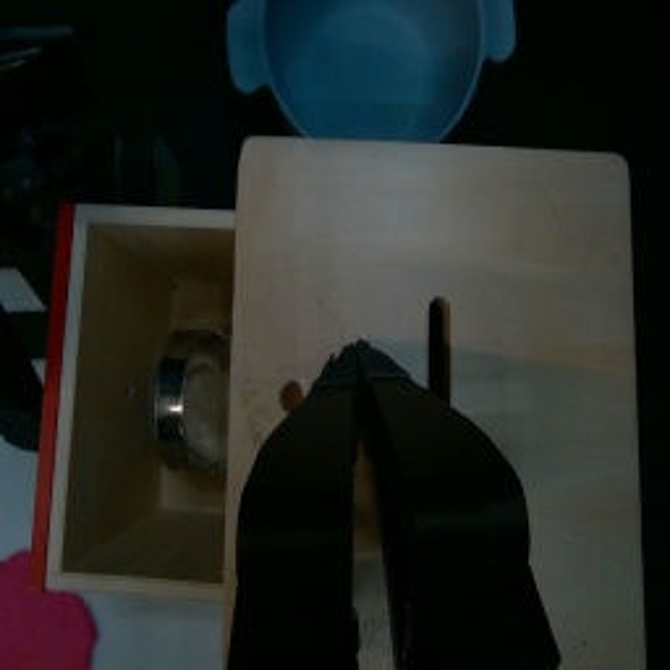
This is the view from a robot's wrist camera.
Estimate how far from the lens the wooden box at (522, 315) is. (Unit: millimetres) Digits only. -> 128
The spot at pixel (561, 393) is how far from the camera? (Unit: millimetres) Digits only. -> 127
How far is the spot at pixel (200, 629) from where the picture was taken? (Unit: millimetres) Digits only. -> 241
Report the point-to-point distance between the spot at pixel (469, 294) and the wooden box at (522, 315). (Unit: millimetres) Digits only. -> 17
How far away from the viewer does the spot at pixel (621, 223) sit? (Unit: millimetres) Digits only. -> 129
